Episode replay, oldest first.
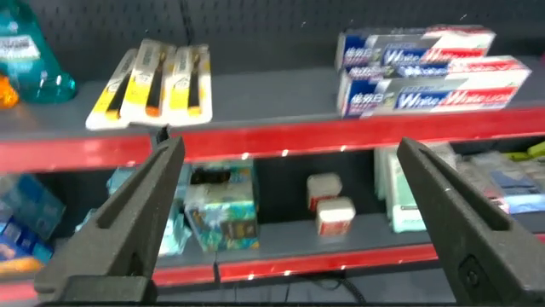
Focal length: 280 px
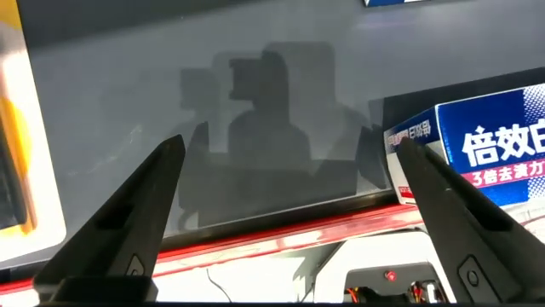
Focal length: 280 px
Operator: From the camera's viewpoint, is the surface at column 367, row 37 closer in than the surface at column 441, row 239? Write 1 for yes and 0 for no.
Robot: 0
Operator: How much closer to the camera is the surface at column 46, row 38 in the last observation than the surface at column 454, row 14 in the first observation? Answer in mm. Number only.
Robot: 394
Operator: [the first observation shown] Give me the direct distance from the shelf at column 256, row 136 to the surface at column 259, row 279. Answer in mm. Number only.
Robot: 753
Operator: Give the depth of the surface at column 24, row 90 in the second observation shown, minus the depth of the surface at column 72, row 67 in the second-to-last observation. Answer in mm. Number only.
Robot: -309
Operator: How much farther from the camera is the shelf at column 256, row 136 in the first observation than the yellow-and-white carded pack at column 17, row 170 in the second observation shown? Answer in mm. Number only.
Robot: 200
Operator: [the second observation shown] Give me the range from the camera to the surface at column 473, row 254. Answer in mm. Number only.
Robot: 78
